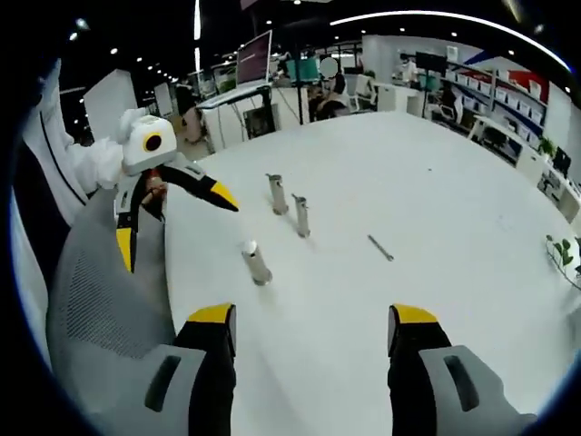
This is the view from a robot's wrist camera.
Give me the range from the camera to the bare pin at column 256, row 262.
(A) 37.8 centimeters
(B) 19.6 centimeters
(B)

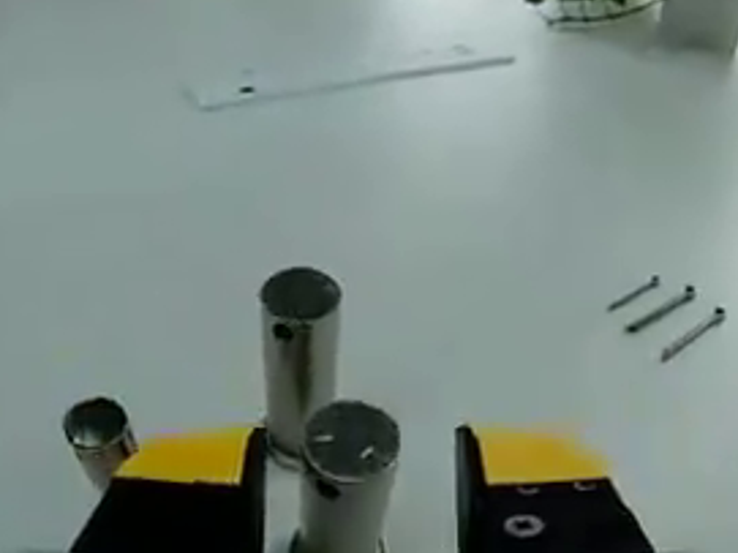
Give me the range from the camera to the upright metal pins at column 300, row 344.
(A) 13.7 centimeters
(B) 25.4 centimeters
(C) 87.9 centimeters
(D) 47.3 centimeters
(A)

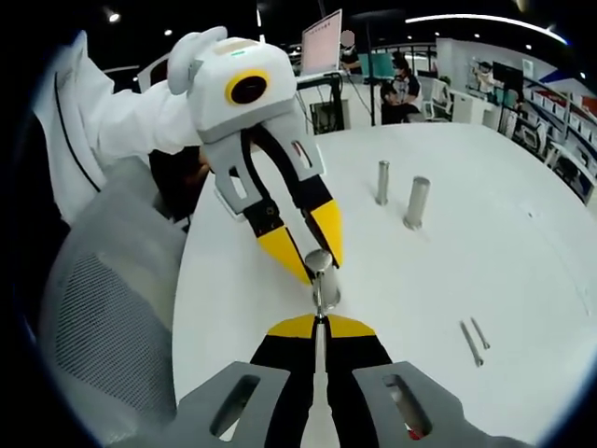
Give me the range from the camera to the surface at column 248, row 83.
(A) 15.3 centimeters
(B) 26.5 centimeters
(C) 8.8 centimeters
(D) 45.9 centimeters
(C)

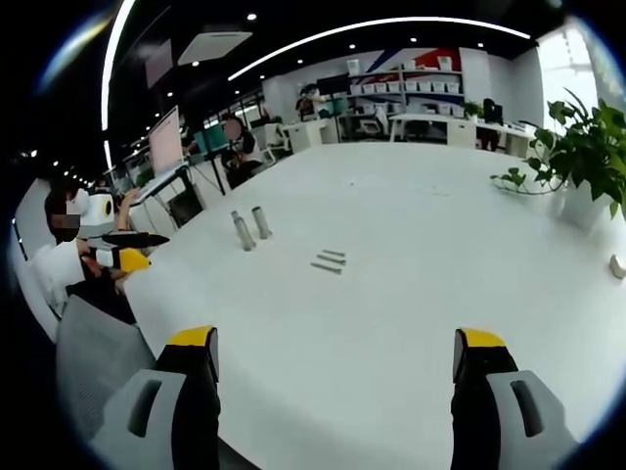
Give me the range from the camera to the metal pins at column 242, row 233.
(A) 58.4 centimeters
(B) 37.9 centimeters
(B)

